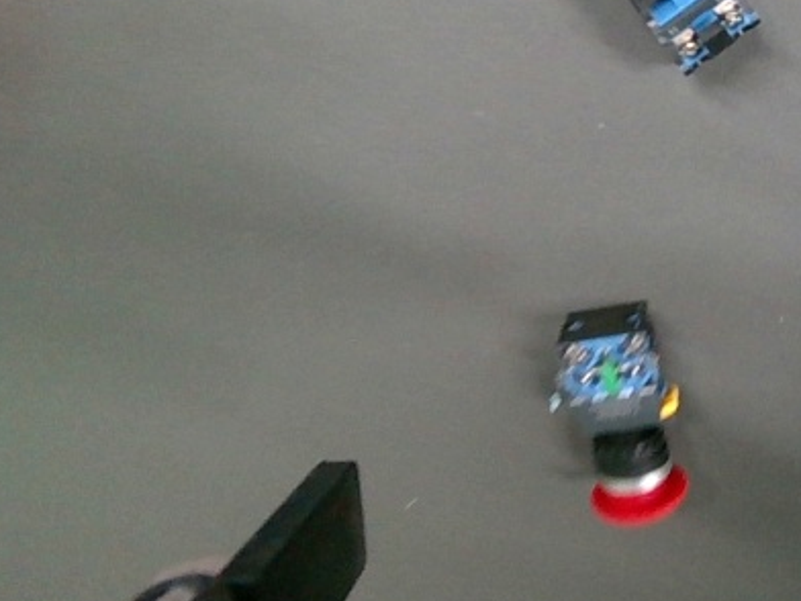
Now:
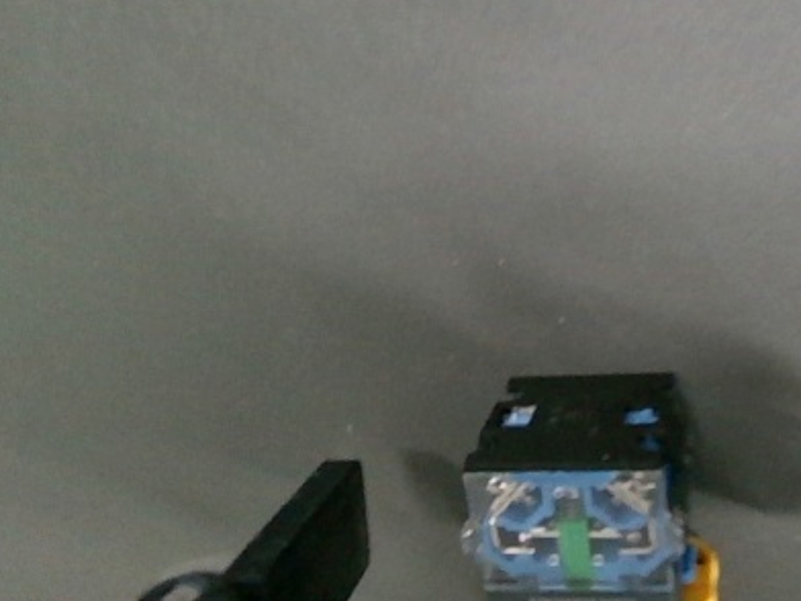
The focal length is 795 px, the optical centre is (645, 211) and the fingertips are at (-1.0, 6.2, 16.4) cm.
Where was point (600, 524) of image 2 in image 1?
[622, 362]
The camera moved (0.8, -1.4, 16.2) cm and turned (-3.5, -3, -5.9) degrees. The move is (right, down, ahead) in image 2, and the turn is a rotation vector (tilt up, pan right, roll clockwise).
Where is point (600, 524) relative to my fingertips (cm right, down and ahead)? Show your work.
Match in image 1: (622, 362)
Lens distortion: small
With the camera's turn undone = (622, 362) rotated by (3.5, 3, 5.9) degrees = (651, 311)
Shift in y = 311 - 524 = -213 px
Pixels from centre = 311 - 211 = 100 px
Depth = (focal length · move down - pixels from centre · move ahead) / shift = (795 · (-1.4) - 100 · 16.2) / (-213) = (-1113 - 1620) / (-213) = -2733 / (-213) = 12.8 cm
Right of the camera = (x - centre x) · depth / focal length = (600 - 645) · 12.8 / 795 = -0.7 cm
Down from the camera = (y - centre y) · depth / focal length = (524 - 211) · 12.8 / 795 = 5.0 cm
Offset = (right, down, depth) - fingertips = (-0.7, 5.0, 12.8) - (-1.0, 6.2, 16.4) = (0.3, -1.2, -3.6) cm
Is that point where the fingertips would close? maybe
